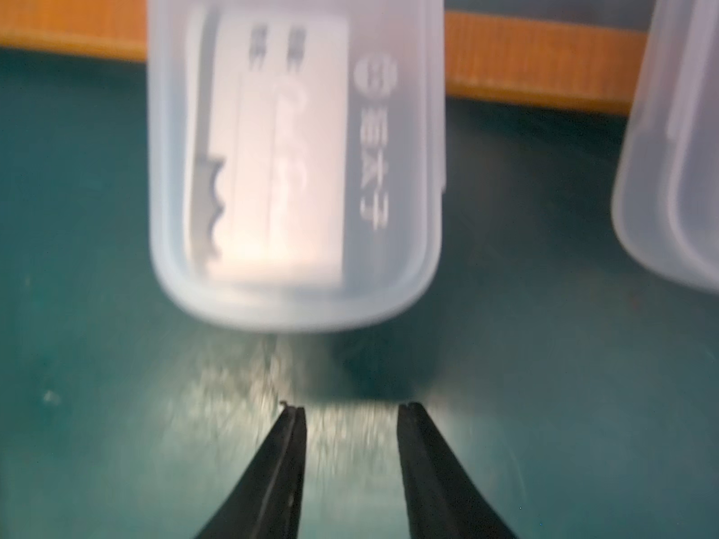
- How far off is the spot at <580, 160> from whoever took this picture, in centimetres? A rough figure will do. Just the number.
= 12
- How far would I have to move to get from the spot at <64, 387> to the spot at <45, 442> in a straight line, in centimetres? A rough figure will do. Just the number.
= 2
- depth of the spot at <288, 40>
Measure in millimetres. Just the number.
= 74
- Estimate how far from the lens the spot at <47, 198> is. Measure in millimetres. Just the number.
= 112
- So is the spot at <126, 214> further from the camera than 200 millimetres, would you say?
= No
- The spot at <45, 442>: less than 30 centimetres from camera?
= Yes
